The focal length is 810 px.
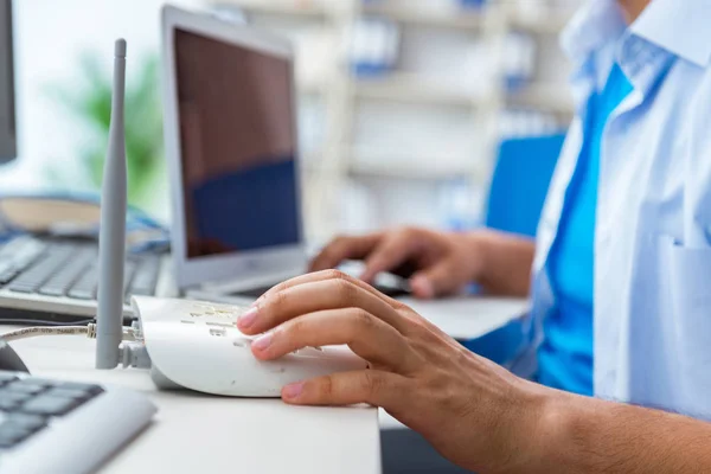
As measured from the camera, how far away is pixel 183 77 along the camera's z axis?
3.33 feet

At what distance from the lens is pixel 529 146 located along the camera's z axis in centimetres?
213

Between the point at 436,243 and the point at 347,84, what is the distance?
282 centimetres

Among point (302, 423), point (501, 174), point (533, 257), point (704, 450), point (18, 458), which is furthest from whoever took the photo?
point (501, 174)

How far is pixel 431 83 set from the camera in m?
4.14

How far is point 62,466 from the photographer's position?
15.0 inches

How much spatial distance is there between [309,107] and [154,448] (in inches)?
151

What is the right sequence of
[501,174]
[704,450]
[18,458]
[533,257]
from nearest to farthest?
1. [18,458]
2. [704,450]
3. [533,257]
4. [501,174]

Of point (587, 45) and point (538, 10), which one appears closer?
point (587, 45)

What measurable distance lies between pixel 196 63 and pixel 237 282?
316 mm

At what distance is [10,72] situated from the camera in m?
0.99

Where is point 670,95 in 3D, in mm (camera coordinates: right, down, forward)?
(374, -168, 959)

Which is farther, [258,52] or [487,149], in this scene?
[487,149]

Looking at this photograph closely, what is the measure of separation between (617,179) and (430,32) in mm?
3382

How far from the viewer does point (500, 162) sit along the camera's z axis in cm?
218

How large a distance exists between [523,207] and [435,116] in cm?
225

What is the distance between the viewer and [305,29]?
4184 mm

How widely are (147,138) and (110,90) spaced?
3564 millimetres

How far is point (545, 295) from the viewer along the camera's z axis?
1.18m

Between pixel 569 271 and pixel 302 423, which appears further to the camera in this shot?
pixel 569 271

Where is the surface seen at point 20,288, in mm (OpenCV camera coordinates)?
(-324, 50, 779)

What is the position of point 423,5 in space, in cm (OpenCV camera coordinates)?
(35, -120, 416)

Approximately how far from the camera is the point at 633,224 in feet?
3.05
